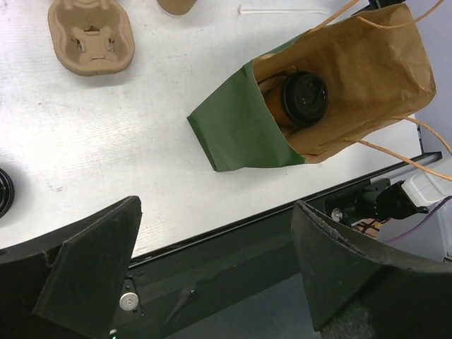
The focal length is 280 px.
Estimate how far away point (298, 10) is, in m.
0.58
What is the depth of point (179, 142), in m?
0.48
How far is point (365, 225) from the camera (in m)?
0.64
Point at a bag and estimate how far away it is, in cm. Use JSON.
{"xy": [369, 58], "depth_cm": 36.8}
